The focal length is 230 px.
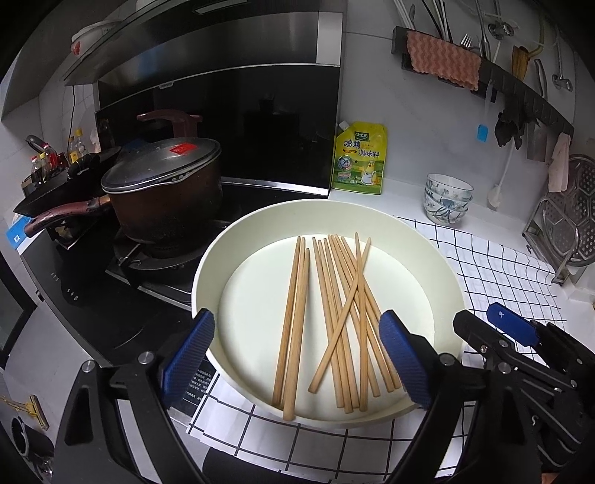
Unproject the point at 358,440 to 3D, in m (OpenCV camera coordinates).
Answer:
(0.059, 0.184, 0.156)

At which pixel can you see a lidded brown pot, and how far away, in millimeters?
(164,194), 234 millimeters

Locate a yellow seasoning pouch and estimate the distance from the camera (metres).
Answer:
(359, 156), 0.506 metres

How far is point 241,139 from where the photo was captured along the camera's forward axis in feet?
1.609

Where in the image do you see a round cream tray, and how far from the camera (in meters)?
(260, 223), 0.310 meters

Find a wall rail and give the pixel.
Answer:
(483, 67)

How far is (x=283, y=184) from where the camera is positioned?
0.542 metres

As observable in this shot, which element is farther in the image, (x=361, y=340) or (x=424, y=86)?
(x=424, y=86)

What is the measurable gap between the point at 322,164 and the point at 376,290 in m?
0.324

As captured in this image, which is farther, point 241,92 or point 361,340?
point 241,92

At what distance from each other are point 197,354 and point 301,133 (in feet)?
1.561

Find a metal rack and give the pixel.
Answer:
(578, 240)

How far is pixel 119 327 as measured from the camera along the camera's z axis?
9.18 inches

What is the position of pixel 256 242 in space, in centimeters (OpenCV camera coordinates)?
(-5.7, -1.0, 31.6)

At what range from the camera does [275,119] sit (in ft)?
1.455

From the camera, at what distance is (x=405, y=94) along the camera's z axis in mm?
397

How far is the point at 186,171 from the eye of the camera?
9.41 inches

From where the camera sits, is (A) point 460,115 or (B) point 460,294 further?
(A) point 460,115

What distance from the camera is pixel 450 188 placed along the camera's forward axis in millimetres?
377

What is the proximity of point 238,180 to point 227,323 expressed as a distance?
428 millimetres

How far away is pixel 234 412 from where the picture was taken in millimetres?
173

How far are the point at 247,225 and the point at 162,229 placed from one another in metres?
0.117
